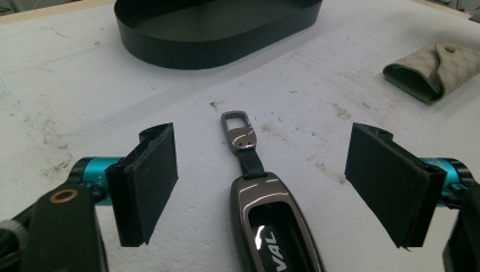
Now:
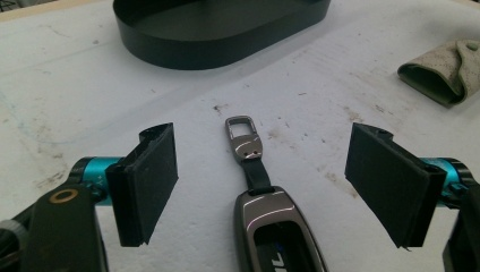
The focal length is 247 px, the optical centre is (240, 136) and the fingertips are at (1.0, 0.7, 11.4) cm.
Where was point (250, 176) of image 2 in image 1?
[245, 164]
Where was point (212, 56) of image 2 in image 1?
[208, 56]
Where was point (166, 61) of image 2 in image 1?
[165, 61]
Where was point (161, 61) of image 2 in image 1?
[160, 61]
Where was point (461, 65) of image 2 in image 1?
[439, 65]
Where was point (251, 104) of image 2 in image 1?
[246, 101]
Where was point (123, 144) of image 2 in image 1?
[125, 136]
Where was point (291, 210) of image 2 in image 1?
[284, 195]
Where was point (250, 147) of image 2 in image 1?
[245, 139]
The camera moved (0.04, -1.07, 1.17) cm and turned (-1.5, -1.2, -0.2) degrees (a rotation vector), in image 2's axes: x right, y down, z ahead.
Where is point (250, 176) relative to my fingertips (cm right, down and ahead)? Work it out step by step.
In image 1: (245, 164)
Lens distortion: small
Corrected for the turn = (245, 164) rotated by (1.5, 1.2, 0.2) degrees = (250, 158)
Shift in y = 158 − 176 = -18 px
Pixels from centre = 158 − 136 = 22 px
Depth = (focal length × move down − pixels from centre × move ahead) ÷ shift = (247 × (-1.07) − 22 × 1.17) ÷ (-18) = (-264.29 − 25.74) ÷ (-18) = -290.03 ÷ (-18) = 16.1 cm
Right of the camera = (x − centre x) × depth ÷ focal length = (250 − 240) × 16.1 ÷ 247 = 0.7 cm
Down from the camera = (y − centre y) × depth ÷ focal length = (176 − 136) × 16.1 ÷ 247 = 2.6 cm
From the fingertips = (right, down, depth) − fingertips = (0.7, 2.6, 16.1) − (1.0, 0.7, 11.4) = (-0.3, 1.9, 4.7) cm
If I closed now, would that point be between the fingertips? no
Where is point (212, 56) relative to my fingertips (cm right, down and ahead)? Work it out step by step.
In image 1: (208, 56)
Lens distortion: small
Corrected for the turn = (208, 56) rotated by (1.5, 1.2, 0.2) degrees = (213, 49)
Shift in y = 49 − 56 = -7 px, too small to triangulate
Depth by eye ≈ 22.8 cm
Right of the camera = (x − centre x) × depth ÷ focal length = (212 − 240) × 22.8 ÷ 247 = -2.6 cm
Down from the camera = (y − centre y) × depth ÷ focal length = (56 − 136) × 22.8 ÷ 247 = -7.4 cm
From the fingertips = (right, down, depth) − fingertips = (-2.6, -7.4, 22.8) − (1.0, 0.7, 11.4) = (-3.6, -8.1, 11.4) cm
If I closed now, would that point be between the fingertips? no
